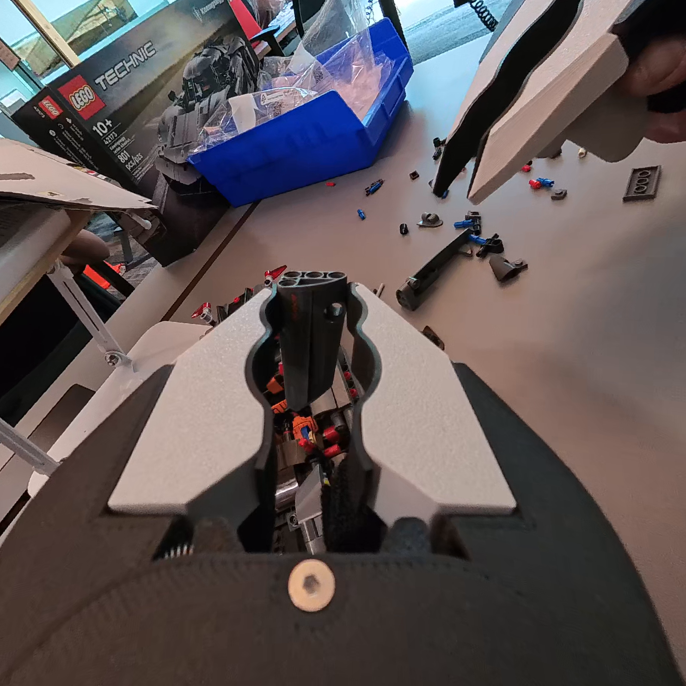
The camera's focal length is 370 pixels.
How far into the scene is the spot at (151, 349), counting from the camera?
I'd estimate 43.1 centimeters.
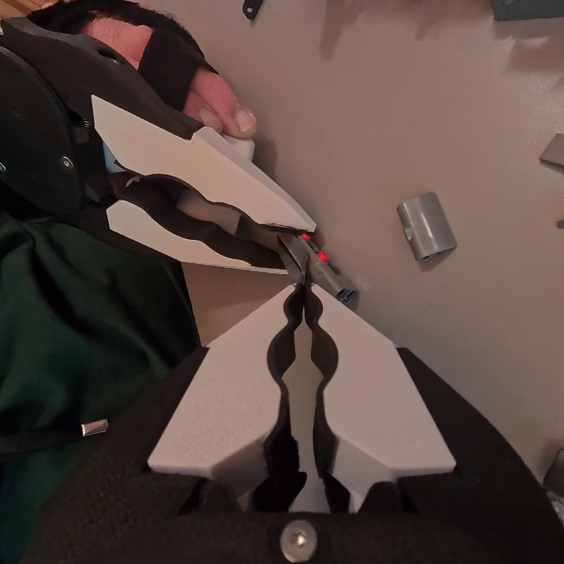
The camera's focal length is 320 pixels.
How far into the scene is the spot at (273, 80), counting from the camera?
I'd estimate 19.9 centimeters.
